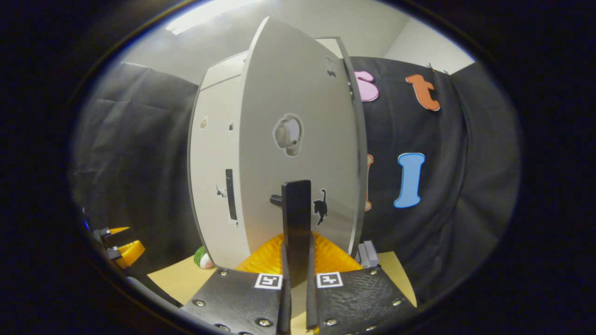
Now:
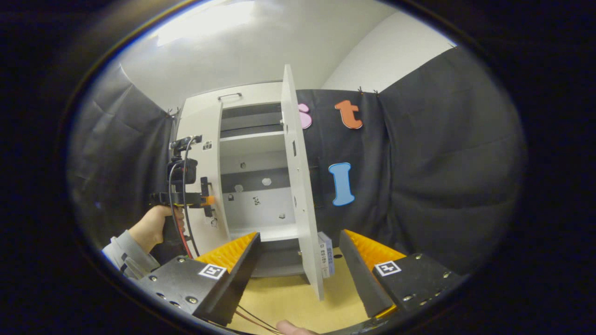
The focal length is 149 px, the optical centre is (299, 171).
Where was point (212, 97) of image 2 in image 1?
[238, 62]
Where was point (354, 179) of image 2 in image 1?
[426, 176]
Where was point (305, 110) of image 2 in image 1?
[369, 79]
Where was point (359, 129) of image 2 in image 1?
[437, 111]
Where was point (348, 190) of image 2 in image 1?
[415, 189]
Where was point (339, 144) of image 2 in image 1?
[413, 128]
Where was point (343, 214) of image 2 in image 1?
[400, 219]
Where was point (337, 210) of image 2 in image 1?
[395, 213]
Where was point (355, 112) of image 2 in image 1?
[430, 91]
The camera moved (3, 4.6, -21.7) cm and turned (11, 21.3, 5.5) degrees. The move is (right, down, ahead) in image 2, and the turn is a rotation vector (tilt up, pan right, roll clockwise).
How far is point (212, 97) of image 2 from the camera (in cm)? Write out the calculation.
Same point in image 1: (238, 62)
Lens distortion: too large to triangulate
Depth by eye: about 53.9 cm
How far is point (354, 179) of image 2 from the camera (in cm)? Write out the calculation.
Same point in image 1: (426, 176)
Lens distortion: too large to triangulate
Depth by eye: about 95.6 cm
